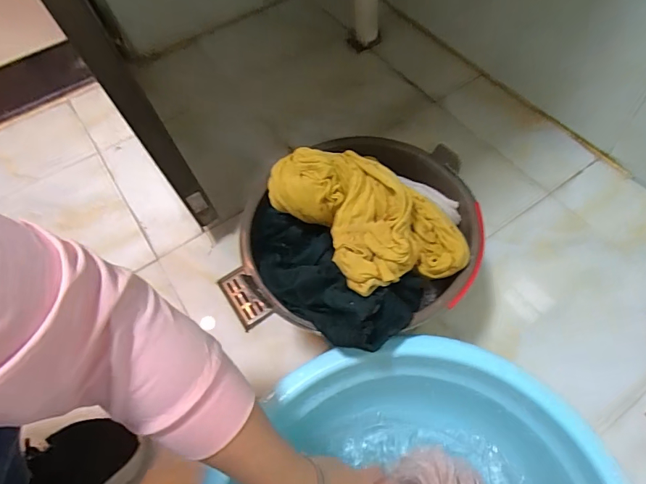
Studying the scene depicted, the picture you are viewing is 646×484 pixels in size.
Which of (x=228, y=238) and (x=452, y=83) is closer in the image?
(x=228, y=238)

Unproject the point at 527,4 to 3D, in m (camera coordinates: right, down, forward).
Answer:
(0.328, -0.378, 0.650)

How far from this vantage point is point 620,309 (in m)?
0.545

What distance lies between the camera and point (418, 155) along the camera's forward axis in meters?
0.528

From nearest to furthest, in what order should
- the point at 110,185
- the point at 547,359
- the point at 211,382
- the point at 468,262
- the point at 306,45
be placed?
the point at 211,382 < the point at 468,262 < the point at 547,359 < the point at 110,185 < the point at 306,45

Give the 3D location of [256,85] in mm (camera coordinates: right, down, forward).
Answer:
(-127, -305, 851)

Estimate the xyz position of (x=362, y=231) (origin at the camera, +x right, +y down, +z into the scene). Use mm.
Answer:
(42, -10, 425)

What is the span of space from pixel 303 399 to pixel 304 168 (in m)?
0.236

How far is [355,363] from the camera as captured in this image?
0.423 meters

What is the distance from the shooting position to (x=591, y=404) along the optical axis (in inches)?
19.36

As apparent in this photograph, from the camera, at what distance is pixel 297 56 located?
896mm

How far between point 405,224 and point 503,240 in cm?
30.0

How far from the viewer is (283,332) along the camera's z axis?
0.616 meters

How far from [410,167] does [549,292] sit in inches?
11.30

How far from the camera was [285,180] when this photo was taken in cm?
41.5

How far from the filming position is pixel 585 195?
2.084 ft

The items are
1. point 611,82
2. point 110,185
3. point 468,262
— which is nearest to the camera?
point 468,262

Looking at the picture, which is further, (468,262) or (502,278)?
(502,278)

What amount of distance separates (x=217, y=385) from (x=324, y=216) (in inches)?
7.78

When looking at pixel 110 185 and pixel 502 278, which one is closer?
pixel 502 278

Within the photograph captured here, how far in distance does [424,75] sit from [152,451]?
0.808 meters

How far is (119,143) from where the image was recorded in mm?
853

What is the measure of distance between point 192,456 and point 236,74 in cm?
78.3
